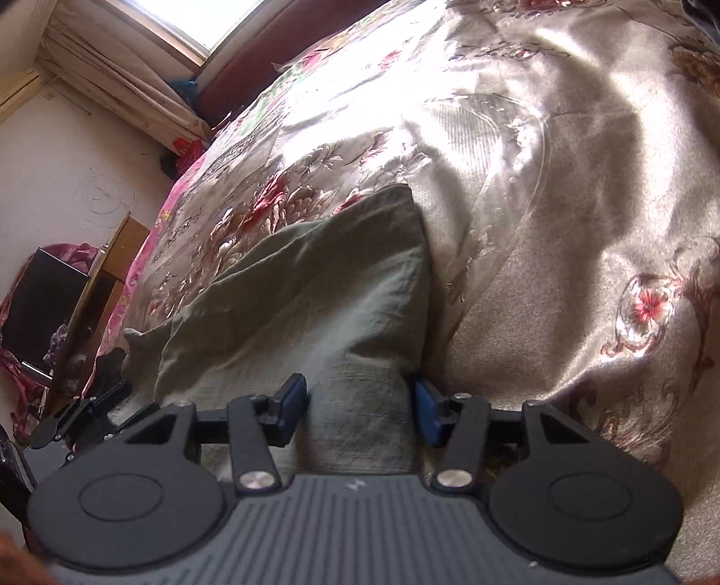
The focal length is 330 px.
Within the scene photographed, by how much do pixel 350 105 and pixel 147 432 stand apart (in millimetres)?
453

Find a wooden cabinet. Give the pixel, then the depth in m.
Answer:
(103, 278), 1.324 m

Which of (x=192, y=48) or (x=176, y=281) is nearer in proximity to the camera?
(x=176, y=281)

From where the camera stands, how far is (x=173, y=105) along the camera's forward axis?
1.817m

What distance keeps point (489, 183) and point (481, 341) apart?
88mm

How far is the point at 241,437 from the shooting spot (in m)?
0.071

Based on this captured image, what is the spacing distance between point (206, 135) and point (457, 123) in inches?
93.34

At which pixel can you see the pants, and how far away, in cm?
[315,306], 17.8 cm

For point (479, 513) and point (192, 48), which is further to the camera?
point (192, 48)

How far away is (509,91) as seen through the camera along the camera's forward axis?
0.204 metres

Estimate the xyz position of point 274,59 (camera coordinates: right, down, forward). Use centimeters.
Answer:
(-51.2, -152.4, 164.1)

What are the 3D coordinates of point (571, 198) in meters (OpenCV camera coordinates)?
(0.102, -0.050, 0.129)

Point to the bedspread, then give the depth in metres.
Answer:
[562, 188], 0.133 metres

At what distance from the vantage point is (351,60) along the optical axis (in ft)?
1.698

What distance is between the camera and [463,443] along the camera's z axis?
0.224 ft

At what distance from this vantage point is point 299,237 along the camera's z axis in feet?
0.643

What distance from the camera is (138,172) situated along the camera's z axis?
2060 mm

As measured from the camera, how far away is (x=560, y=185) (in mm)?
134

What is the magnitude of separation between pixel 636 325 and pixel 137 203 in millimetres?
2710

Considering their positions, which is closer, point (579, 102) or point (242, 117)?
point (579, 102)
